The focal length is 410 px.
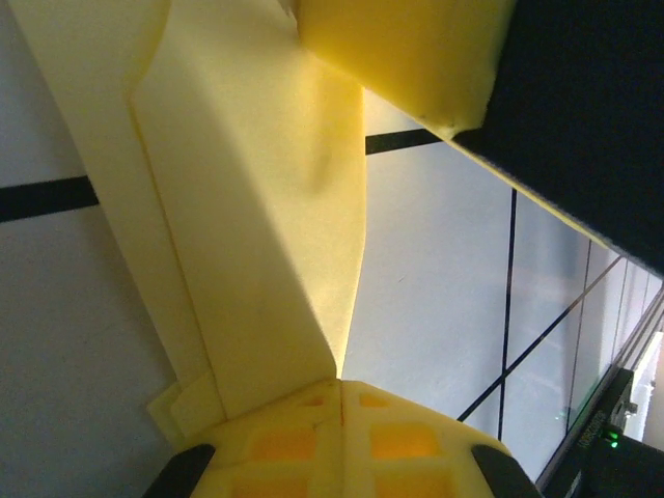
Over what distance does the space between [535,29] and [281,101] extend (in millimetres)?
40

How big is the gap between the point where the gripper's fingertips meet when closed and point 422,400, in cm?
4.3

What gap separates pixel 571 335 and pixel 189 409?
0.735 ft

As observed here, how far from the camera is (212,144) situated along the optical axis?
0.064 metres

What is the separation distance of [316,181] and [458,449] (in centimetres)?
5.2

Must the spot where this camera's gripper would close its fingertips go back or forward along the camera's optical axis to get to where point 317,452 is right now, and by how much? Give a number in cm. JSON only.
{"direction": "back", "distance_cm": 3.1}

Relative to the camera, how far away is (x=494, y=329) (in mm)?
153

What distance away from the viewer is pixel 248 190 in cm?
6.9

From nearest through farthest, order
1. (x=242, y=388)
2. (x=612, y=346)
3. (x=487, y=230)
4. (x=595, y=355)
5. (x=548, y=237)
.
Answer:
(x=242, y=388)
(x=487, y=230)
(x=548, y=237)
(x=595, y=355)
(x=612, y=346)

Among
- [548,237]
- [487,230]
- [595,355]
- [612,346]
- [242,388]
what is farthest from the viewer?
[612,346]

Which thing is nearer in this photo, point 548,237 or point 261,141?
point 261,141

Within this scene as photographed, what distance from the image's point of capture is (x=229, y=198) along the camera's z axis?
0.067m

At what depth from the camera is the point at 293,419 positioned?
0.073 m

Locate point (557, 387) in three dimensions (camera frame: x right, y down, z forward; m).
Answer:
(0.127, 0.076, 0.228)

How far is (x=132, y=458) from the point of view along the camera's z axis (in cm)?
6.5

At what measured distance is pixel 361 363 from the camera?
10.1 centimetres

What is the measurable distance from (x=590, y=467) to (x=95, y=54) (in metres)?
0.355

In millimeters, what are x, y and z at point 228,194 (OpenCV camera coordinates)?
(-17, -9, 67)

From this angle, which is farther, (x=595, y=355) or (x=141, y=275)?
(x=595, y=355)

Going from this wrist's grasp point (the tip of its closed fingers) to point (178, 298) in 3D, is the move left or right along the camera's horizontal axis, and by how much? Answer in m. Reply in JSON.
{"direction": "left", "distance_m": 0.026}

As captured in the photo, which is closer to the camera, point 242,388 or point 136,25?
point 136,25

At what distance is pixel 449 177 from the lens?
11.4cm

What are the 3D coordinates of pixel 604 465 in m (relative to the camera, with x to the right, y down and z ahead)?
(0.187, 0.146, 0.277)

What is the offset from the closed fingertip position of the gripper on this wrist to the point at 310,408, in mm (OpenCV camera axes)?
(-5, -5, -17)

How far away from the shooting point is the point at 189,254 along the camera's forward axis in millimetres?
65

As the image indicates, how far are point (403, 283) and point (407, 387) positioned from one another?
1.29 inches

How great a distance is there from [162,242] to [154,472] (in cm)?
3.9
